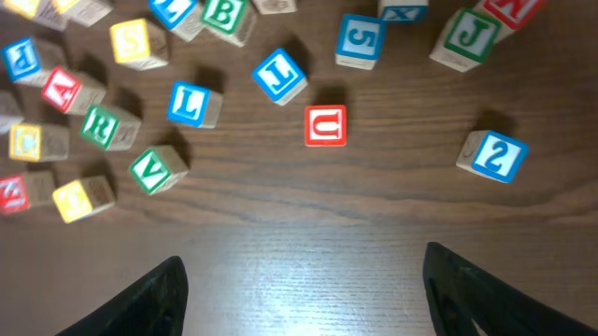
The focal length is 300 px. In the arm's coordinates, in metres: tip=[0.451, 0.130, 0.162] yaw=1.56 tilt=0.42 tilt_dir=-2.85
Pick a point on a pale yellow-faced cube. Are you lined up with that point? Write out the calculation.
Pale yellow-faced cube: at (140, 48)
Going straight down, the gripper lands at: (322, 201)
Offset right in the image ≈ -0.144 m
Offset up in the image ≈ 0.124 m
Image right, in the arm's axes = (cos(yaw), sin(yaw)) = (cos(1.56), sin(1.56)) = (0.011, 1.000)
Image up, in the arm's axes = (-sin(yaw), cos(yaw)) = (-1.000, 0.011)
Move = offset right × image right + offset up × image up = -0.144 × (0.011, 1.000) + 0.124 × (-1.000, 0.011) = (-0.126, -0.143) m
Goal = tip + move = (0.451, 0.130) + (-0.126, -0.143) = (0.325, -0.013) m
Length of the move = √((-0.126)² + (-0.143)²) = 0.191 m
Lined up (within 0.02 m)? 0.191 ≥ 0.02, so no
